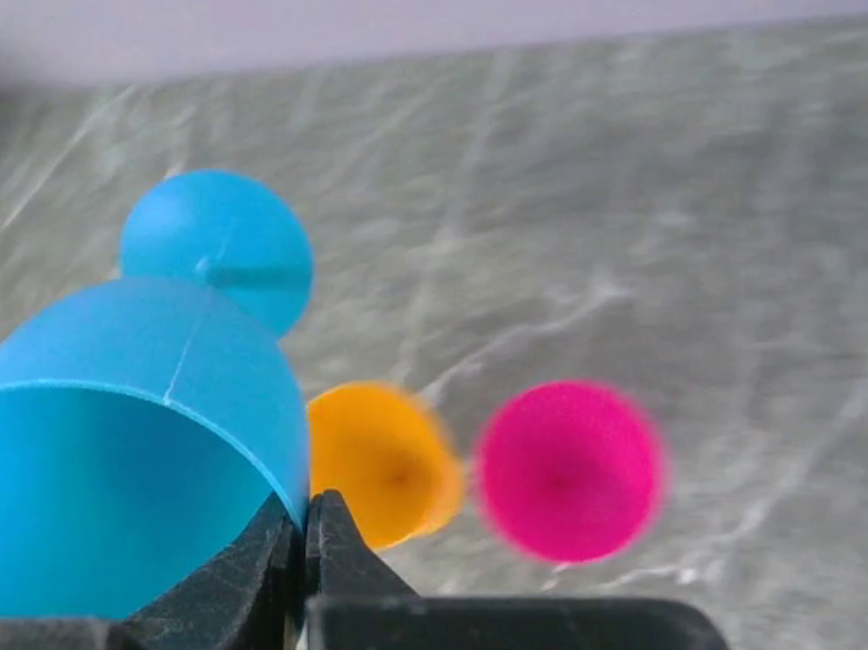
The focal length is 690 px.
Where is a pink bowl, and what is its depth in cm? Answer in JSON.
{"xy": [571, 461], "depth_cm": 33.5}
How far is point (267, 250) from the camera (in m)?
0.261
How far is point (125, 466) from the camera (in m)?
0.192
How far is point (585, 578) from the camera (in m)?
0.456
